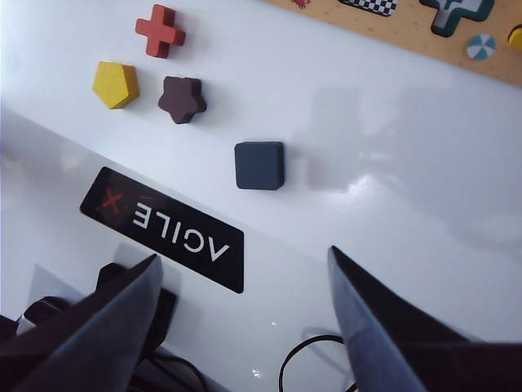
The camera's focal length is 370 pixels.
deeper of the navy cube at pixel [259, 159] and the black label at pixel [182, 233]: black label
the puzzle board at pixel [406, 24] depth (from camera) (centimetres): 21.2
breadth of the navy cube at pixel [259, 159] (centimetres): 3.2
